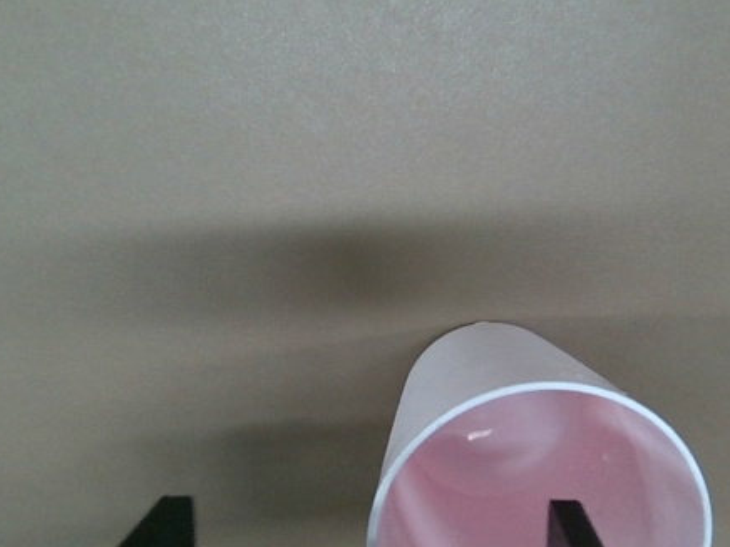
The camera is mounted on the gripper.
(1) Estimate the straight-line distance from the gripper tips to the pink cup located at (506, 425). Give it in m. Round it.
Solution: 0.07 m.
